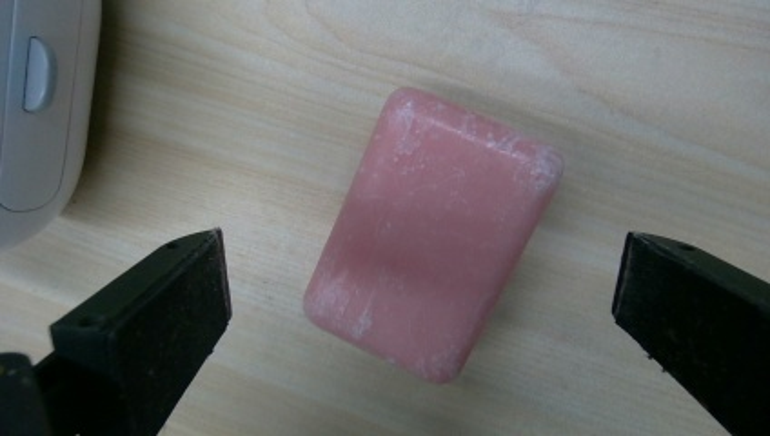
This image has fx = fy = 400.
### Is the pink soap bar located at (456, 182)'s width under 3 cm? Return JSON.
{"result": false}

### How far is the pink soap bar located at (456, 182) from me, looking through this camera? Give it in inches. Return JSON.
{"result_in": 4.2}

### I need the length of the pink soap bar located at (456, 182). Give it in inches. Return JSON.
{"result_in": 2.9}

